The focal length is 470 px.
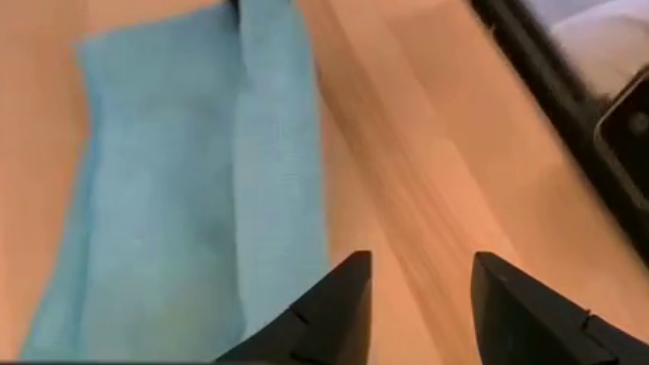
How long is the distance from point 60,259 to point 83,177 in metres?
0.037

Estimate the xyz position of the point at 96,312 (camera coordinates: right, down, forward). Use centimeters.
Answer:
(-8.6, 5.0, 18.8)

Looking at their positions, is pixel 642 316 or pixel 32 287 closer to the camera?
pixel 642 316

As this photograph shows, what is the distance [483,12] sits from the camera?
0.823ft

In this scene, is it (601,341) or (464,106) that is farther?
(464,106)

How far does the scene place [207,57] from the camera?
0.802ft

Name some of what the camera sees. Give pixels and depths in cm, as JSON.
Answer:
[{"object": "towel", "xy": [174, 191], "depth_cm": 21.0}]

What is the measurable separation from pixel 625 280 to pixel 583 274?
1.7 centimetres

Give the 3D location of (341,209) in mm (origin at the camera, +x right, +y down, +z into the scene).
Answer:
(8, 12, 201)

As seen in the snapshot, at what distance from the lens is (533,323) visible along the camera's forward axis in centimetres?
6.8

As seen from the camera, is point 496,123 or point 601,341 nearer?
point 601,341

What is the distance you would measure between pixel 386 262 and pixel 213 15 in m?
0.162

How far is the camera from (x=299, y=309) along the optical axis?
0.076 m

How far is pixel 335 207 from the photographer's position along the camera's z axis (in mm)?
201

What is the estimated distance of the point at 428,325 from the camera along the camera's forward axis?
0.175 m

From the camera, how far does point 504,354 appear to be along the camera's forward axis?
81mm

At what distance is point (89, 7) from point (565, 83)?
25.0 centimetres

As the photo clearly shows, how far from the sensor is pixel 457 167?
0.678 feet
